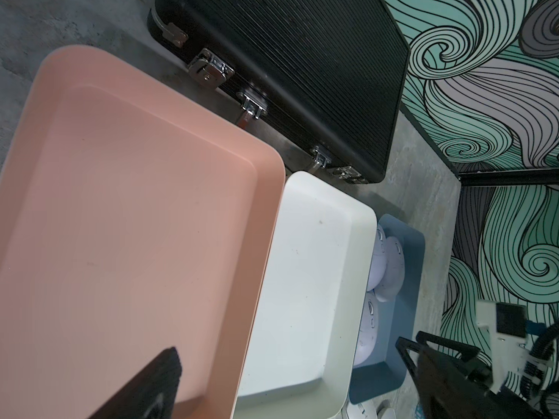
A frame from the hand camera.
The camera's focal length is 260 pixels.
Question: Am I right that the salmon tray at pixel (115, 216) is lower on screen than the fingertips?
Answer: No.

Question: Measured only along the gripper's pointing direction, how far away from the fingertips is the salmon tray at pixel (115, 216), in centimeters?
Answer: It's 11.9 cm.

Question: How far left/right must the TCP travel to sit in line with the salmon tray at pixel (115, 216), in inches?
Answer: From here, 5.8 in to the left.

